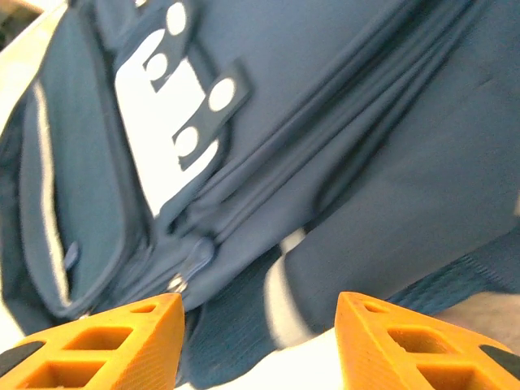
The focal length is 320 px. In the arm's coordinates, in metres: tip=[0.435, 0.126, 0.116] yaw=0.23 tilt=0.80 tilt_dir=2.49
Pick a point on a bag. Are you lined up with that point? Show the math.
Bag: at (181, 133)
Going straight down, the gripper lands at: (313, 289)
Offset right in the image ≈ -0.073 m
Offset up in the image ≈ 0.075 m
Image right, in the arm's axes = (cos(yaw), sin(yaw)) = (cos(0.23), sin(0.23)) = (0.974, 0.228)
Image up, in the arm's axes = (-sin(yaw), cos(yaw)) = (-0.228, 0.974)
Move = offset right * image right + offset up * image up = -0.073 * (0.974, 0.228) + 0.075 * (-0.228, 0.974) = (-0.088, 0.056) m
Target = tip + move = (0.435, 0.126) + (-0.088, 0.056) = (0.347, 0.182) m
Distance to move = sqrt((-0.088)^2 + 0.056^2) = 0.104 m
Lined up (within 0.02 m)? 0.104 >= 0.02, so no
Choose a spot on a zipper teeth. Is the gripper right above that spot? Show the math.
Zipper teeth: at (53, 240)
Going straight down, the gripper lands at: (313, 289)
Offset right in the image ≈ -0.225 m
Offset up in the image ≈ 0.016 m
Image right, in the arm's axes = (cos(yaw), sin(yaw)) = (cos(0.23), sin(0.23)) = (0.974, 0.228)
Image up, in the arm's axes = (-sin(yaw), cos(yaw)) = (-0.228, 0.974)
Move = offset right * image right + offset up * image up = -0.225 * (0.974, 0.228) + 0.016 * (-0.228, 0.974) = (-0.223, -0.036) m
Target = tip + move = (0.435, 0.126) + (-0.223, -0.036) = (0.212, 0.090) m
Distance to move = sqrt((-0.223)^2 + (-0.036)^2) = 0.226 m
Lined up (within 0.02 m)? 0.226 >= 0.02, so no
